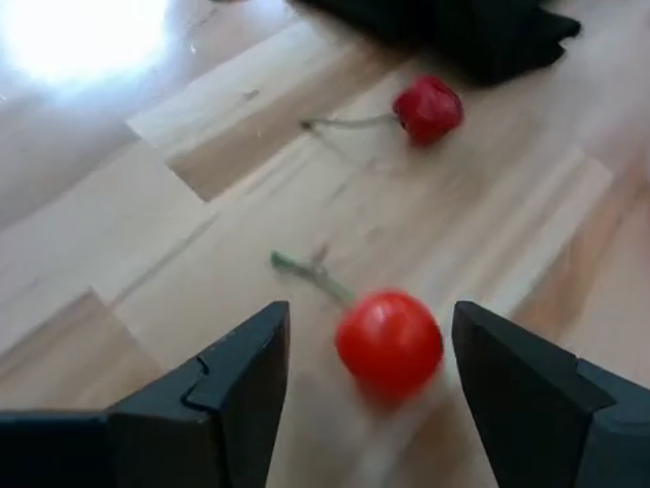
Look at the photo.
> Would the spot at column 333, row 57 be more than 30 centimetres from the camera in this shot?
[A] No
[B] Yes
[A] No
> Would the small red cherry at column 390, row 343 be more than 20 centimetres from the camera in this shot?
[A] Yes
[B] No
[B] No
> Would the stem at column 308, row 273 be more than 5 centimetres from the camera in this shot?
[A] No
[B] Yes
[B] Yes
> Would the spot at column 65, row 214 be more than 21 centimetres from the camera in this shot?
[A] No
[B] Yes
[A] No
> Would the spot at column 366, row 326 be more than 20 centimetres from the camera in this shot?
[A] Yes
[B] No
[B] No
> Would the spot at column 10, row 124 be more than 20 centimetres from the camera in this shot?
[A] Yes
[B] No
[B] No
